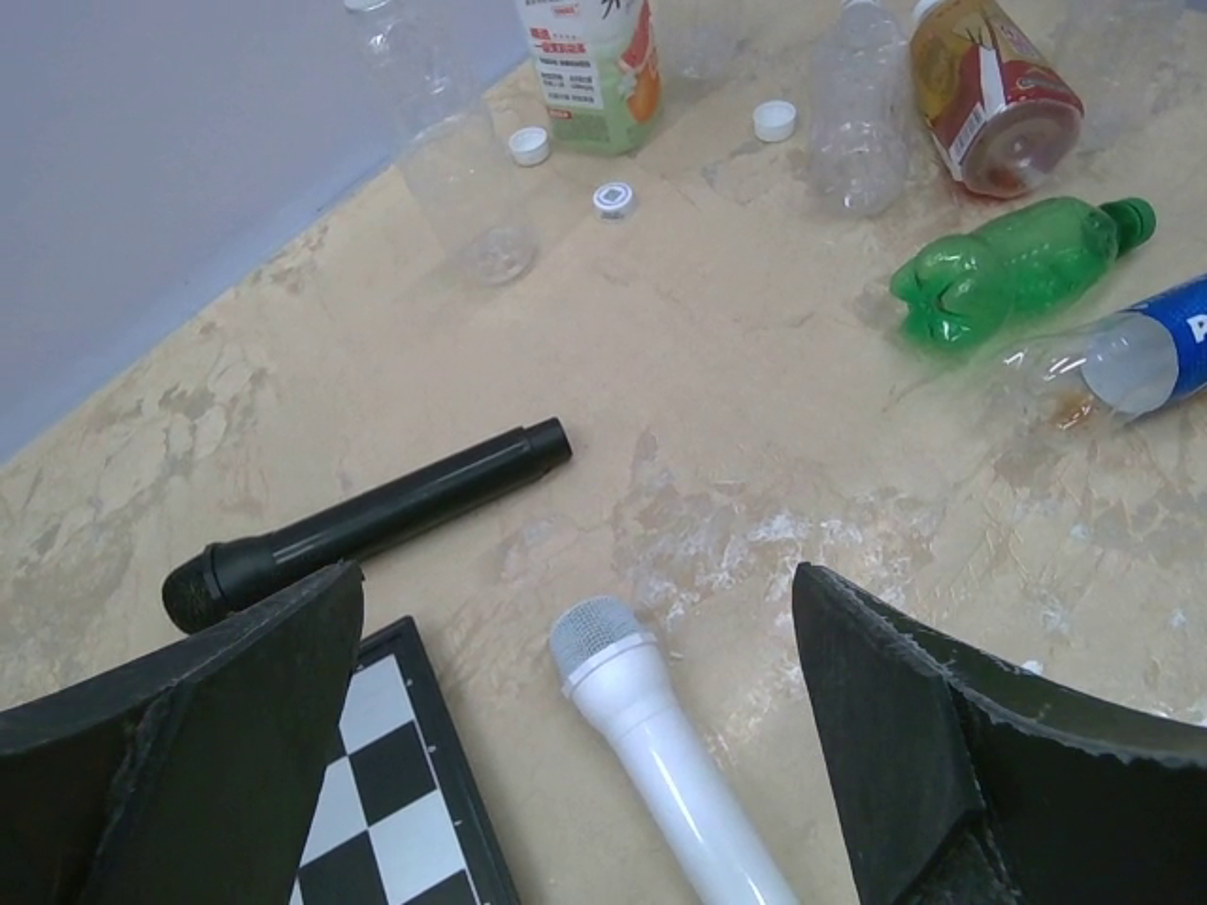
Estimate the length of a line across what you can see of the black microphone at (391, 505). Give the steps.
Actual span ≈ 23.0 cm
Edges: (164, 605), (563, 430)
Span in the image = √((563 − 164)² + (605 − 430)²) = 436 px
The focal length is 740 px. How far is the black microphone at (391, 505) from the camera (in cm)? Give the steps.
Depth = focal length × actual span ÷ span in the image = 740 × 23.0 ÷ 436 = 39.0 cm
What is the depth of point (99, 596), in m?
0.446
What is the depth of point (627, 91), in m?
0.529
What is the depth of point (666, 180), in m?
0.549
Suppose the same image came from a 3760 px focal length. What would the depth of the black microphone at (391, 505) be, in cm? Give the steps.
Depth = focal length × actual span ÷ span in the image = 3760 × 23.0 ÷ 436 = 198.3 cm
